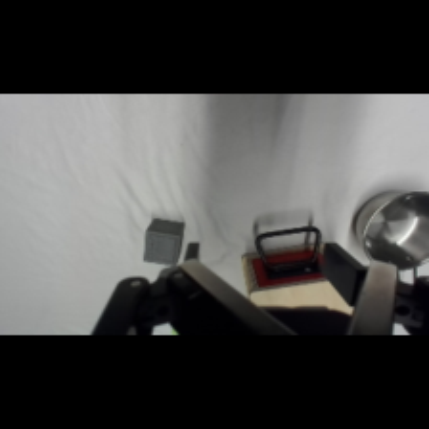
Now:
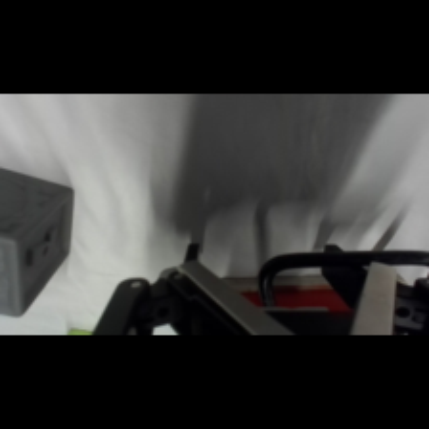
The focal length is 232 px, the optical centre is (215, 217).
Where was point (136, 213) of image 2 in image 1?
[205, 227]
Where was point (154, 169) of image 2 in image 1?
[210, 210]
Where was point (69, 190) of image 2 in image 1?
[182, 221]
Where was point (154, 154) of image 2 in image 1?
[210, 204]
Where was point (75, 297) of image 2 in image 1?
hidden
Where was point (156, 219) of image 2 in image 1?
[212, 228]
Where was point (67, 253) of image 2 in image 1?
[179, 247]
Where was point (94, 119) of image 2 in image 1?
[191, 197]
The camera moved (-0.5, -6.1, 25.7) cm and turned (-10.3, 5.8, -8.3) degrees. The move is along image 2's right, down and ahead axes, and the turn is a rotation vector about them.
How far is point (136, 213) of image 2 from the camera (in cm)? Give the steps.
Match in image 1: (205, 227)
Lens distortion: small
With the camera's turn undone = (205, 227) rotated by (10.3, -5.8, 8.3) degrees = (183, 182)
Shift in x = 183 - 136 = 47 px
Pixels from centre = 183 - 215 = -32 px
Depth = (focal length * move right - pixels from centre * move ahead) / shift = (232 * (-0.5) - (-32) * 25.7) / 47 = (-116 - (-822.4)) / 47 = 706.4 / 47 = 15.0 cm
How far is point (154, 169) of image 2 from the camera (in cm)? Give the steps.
Match in image 1: (210, 210)
Lens distortion: small
With the camera's turn undone = (210, 210) rotated by (10.3, -5.8, 8.3) degrees = (190, 165)
Shift in x = 190 - 154 = 36 px
Pixels from centre = 190 - 215 = -25 px
Depth = (focal length * move right - pixels from centre * move ahead) / shift = (232 * (-0.5) - (-25) * 25.7) / 36 = (-116 - (-642.5)) / 36 = 526.5 / 36 = 14.6 cm
